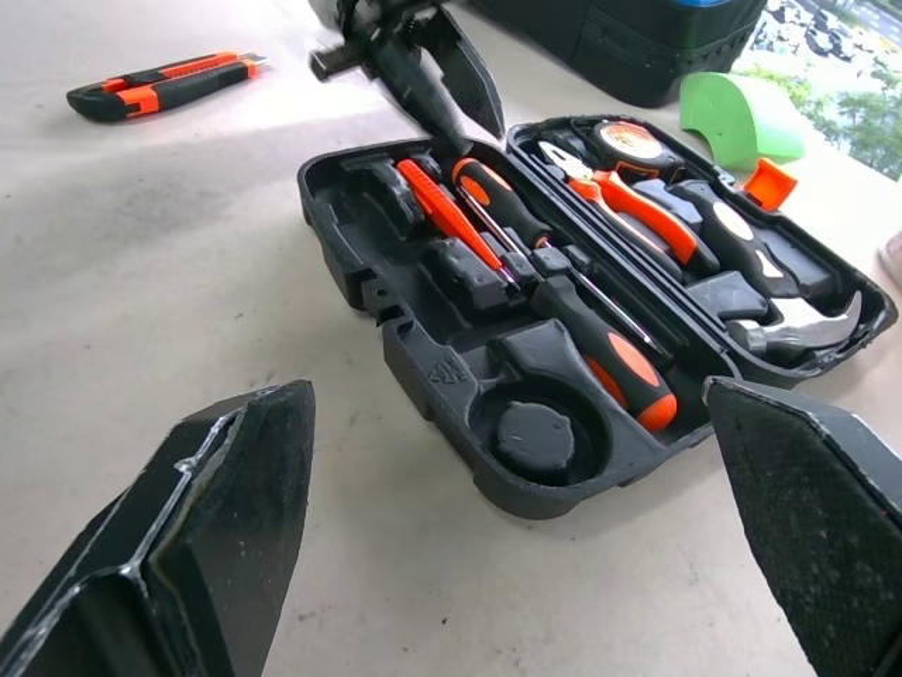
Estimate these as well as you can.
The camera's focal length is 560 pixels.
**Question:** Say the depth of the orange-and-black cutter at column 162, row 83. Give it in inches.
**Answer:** Roughly 14.8 in.

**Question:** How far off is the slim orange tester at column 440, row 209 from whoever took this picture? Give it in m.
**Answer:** Roughly 0.312 m.

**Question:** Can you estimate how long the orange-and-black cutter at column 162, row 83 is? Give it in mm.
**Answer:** Roughly 138 mm.

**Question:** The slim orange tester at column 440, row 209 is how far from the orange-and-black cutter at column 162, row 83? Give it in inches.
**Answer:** Roughly 8.8 in.

